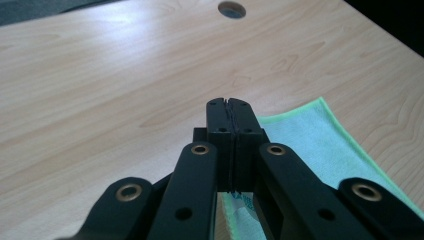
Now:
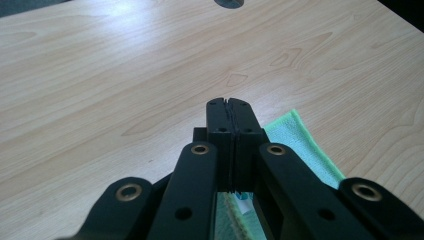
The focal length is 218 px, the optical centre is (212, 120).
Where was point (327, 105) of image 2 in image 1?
[322, 105]
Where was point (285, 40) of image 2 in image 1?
[283, 47]
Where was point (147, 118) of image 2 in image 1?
[162, 112]
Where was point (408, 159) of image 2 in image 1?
[393, 153]
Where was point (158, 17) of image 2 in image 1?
[169, 24]
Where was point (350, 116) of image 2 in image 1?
[342, 115]
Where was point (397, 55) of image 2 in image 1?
[382, 63]
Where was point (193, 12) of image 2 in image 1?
[200, 21]
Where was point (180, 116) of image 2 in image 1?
[191, 111]
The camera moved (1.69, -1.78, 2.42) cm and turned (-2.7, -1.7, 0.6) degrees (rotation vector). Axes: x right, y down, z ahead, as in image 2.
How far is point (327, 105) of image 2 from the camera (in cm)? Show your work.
In image 1: (322, 105)
Lens distortion: small
Corrected for the turn = (322, 105) rotated by (2.7, 1.7, -0.6) degrees = (331, 93)
Disparity in y = 93 - 105 = -12 px
Pixels from centre = 93 - 120 = -27 px
Depth = (focal length · move down - pixels from centre · move ahead) / disparity = (218 · (-1.78) - (-27) · 2.42) / (-12) = (-388.04 - (-65.34)) / (-12) = -322.7 / (-12) = 26.9 cm
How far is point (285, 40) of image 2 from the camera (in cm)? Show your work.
In image 1: (283, 47)
Lens distortion: small
Corrected for the turn = (283, 47) rotated by (2.7, 1.7, -0.6) degrees = (291, 34)
Disparity in x = 291 - 285 = 6 px, too small to triangulate
Depth by eye ≈ 30.5 cm
